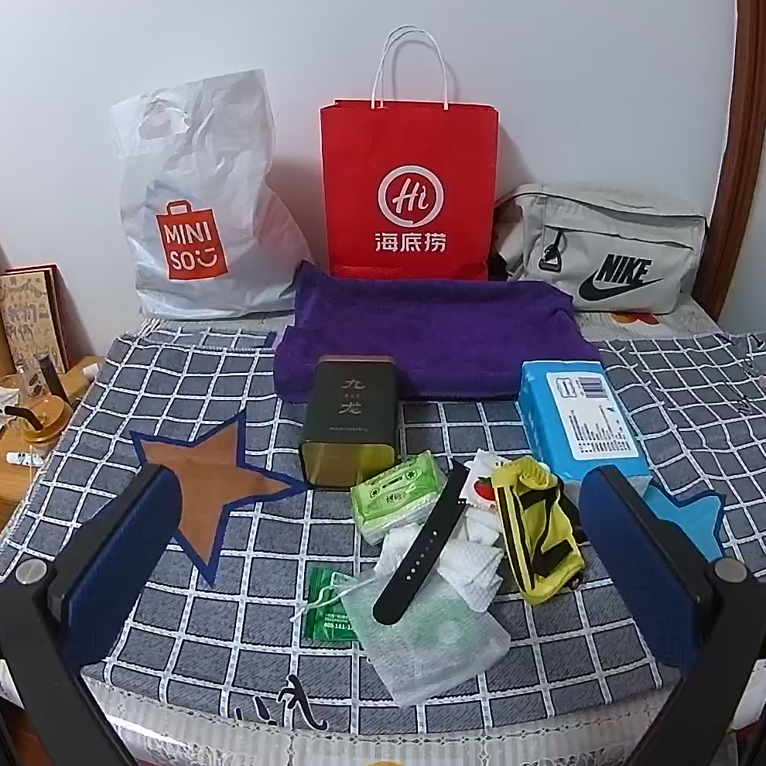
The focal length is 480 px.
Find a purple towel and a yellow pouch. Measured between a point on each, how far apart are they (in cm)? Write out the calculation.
Purple towel: pixel (456, 338), depth ≈ 59.8 cm
Yellow pouch: pixel (542, 548), depth ≈ 30.0 cm
Offset across the image ≈ 14.7 cm
Depth offset = 59.8 - 30.0 = 29.8 cm
Straight-line distance = √(offset across the image² + depth offset²) = √(14.7² + 29.8²) = 33.2 cm
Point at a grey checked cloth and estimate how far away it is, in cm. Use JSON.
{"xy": [223, 649], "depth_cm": 26.8}
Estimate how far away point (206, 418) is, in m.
0.474
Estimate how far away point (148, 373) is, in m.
0.519
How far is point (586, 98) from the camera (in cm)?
63.6
